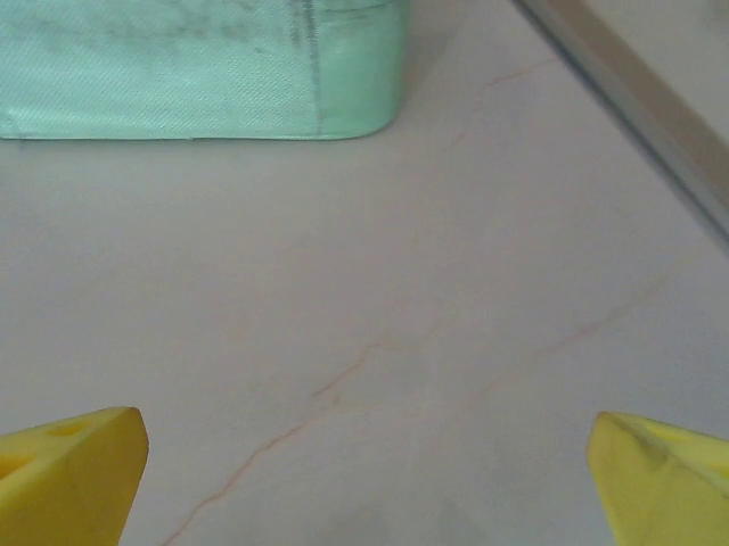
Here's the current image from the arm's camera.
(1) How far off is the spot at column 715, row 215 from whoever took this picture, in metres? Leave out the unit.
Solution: 0.231
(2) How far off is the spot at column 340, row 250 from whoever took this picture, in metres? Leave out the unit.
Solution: 0.208
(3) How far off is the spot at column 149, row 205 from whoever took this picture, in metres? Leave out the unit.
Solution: 0.218
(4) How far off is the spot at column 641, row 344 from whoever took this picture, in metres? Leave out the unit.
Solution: 0.189
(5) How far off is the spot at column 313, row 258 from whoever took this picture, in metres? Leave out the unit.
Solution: 0.205
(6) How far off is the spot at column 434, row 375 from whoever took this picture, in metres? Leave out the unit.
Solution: 0.178
